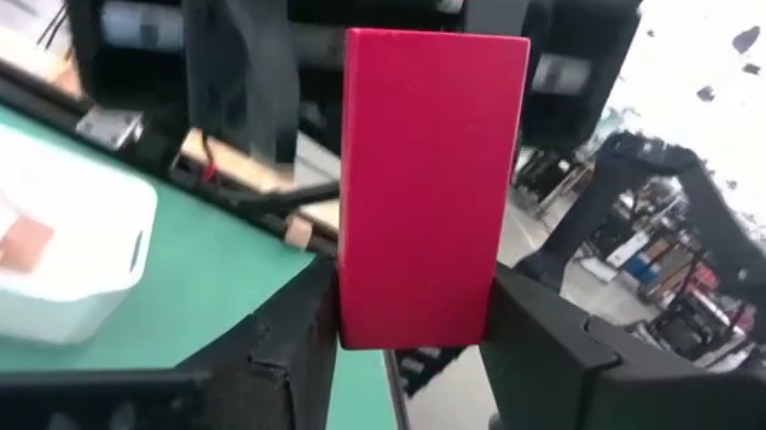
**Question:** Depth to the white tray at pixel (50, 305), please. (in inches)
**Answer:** Approximately 12.7 inches

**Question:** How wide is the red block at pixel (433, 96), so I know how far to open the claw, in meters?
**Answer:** Approximately 0.030 meters

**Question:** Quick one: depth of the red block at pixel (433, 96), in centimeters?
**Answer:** Approximately 7.8 centimeters

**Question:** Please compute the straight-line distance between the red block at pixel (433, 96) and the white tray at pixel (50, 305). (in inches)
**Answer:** Approximately 13.9 inches

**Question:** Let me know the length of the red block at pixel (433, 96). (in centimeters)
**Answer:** Approximately 6.1 centimeters

